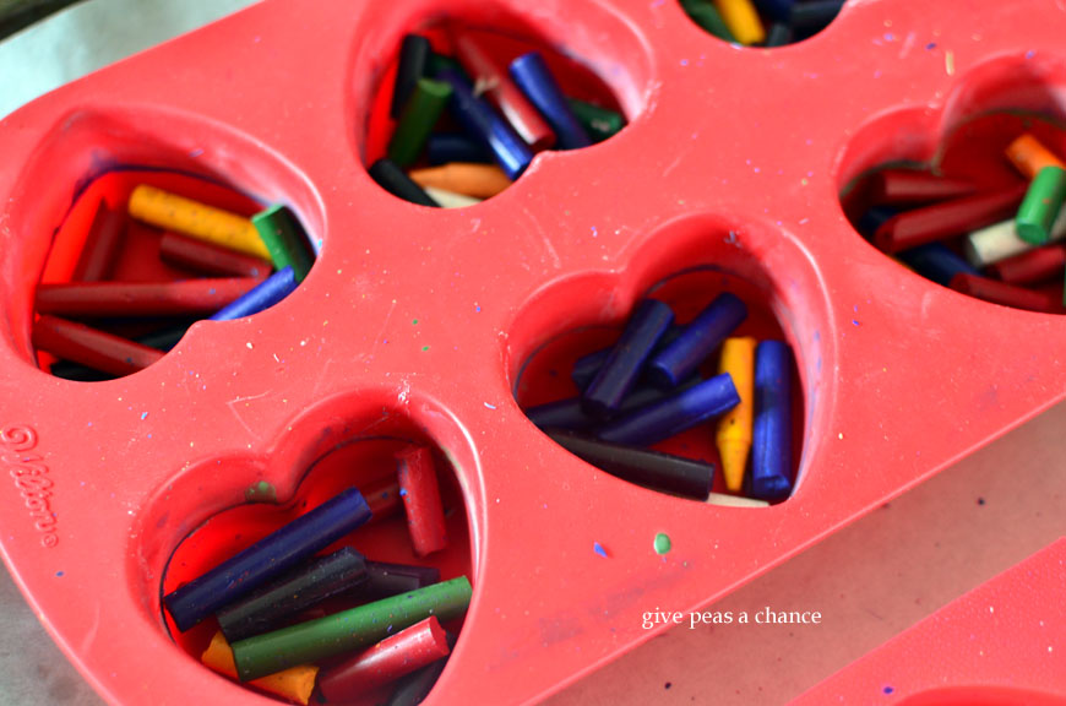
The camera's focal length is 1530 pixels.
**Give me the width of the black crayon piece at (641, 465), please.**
0.8 centimetres

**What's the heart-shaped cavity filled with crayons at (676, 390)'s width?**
6.5 centimetres

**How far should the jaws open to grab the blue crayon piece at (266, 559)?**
0.8 centimetres

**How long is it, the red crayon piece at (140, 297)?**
5.0 centimetres

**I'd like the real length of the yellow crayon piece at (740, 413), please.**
3.5 centimetres

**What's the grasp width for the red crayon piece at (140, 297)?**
0.7 centimetres

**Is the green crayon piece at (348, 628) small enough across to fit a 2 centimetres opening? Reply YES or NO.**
YES

